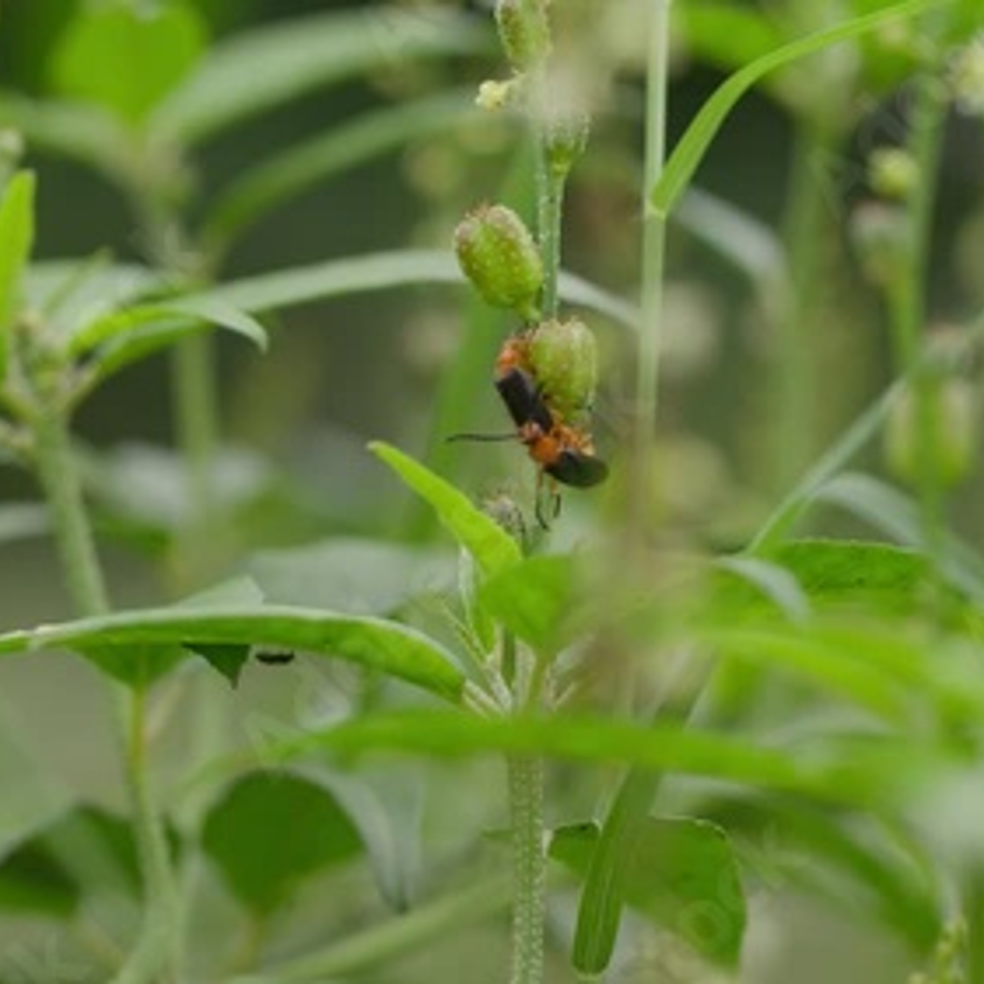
**Question:** Along the viewing direction, how far away is the plant stem located at 131,702?
**Answer:** 0.292 m

**Question:** Give an estimate of the distance between the plant stem located at 131,702 and the spiky seed pod located at 499,257.
**Answer:** 0.058 m

